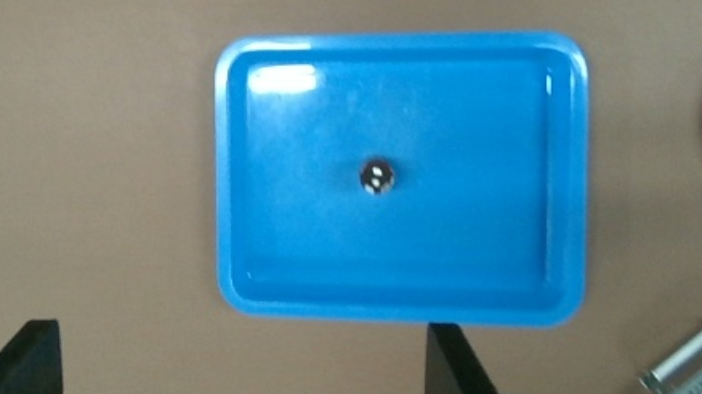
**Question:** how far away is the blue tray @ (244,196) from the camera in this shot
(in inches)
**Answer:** Along the camera's viewing axis, the blue tray @ (244,196) is 24.1 inches out.

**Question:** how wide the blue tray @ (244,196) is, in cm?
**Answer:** The width of the blue tray @ (244,196) is 33.7 centimeters.

